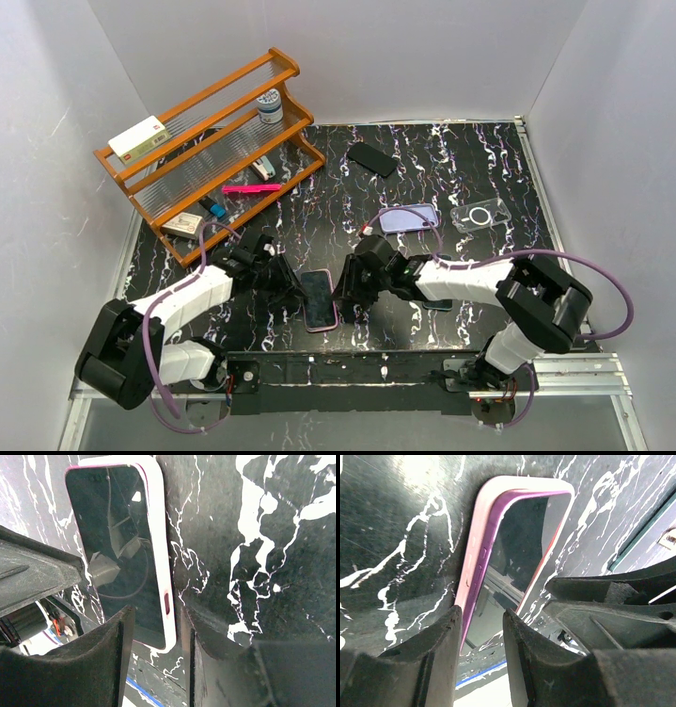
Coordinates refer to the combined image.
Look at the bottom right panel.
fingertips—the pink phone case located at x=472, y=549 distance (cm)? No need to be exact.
4 cm
